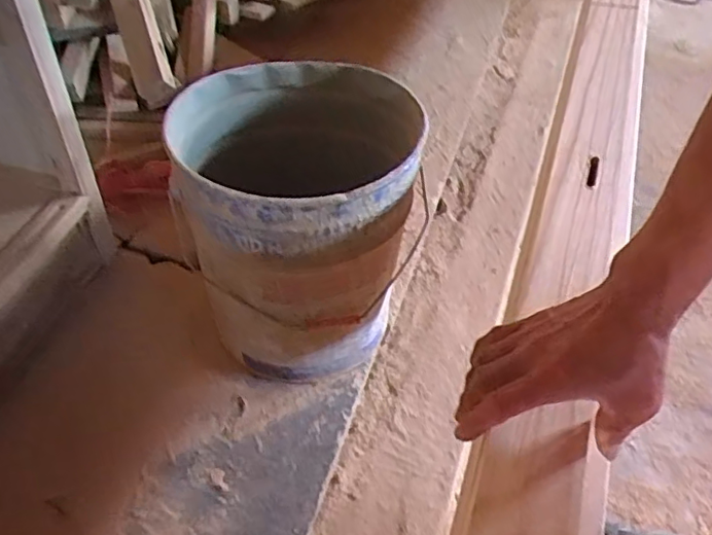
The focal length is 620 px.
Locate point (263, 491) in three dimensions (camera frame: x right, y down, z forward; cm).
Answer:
(-11.8, 28.7, 80.1)

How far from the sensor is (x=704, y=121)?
1.267 feet

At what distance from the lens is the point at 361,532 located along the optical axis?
0.834 meters

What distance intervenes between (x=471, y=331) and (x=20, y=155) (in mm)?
766

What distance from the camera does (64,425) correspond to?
30.95 inches

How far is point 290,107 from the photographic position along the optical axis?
84.2 centimetres

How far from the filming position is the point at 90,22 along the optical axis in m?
1.191

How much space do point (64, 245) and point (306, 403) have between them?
42.9 centimetres

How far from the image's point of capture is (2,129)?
2.935ft

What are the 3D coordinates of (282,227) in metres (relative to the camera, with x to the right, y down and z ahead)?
(-0.078, -0.042, 0.664)

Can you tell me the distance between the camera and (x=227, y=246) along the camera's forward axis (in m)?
0.712

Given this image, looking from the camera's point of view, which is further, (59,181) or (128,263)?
(128,263)

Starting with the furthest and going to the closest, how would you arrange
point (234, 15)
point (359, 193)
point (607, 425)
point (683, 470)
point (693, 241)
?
point (234, 15) → point (683, 470) → point (359, 193) → point (607, 425) → point (693, 241)

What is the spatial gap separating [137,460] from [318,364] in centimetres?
26.8

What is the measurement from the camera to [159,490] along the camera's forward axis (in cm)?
79.6

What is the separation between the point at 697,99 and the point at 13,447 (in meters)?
1.734

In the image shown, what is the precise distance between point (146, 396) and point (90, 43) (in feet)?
2.497

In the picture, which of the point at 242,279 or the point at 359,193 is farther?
the point at 242,279

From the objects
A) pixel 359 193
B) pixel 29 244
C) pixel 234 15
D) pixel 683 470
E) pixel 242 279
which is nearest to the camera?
pixel 359 193

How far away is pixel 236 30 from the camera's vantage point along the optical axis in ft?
4.615

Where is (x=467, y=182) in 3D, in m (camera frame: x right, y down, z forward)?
(0.239, -0.181, 1.335)

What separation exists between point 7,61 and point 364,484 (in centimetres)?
73.8
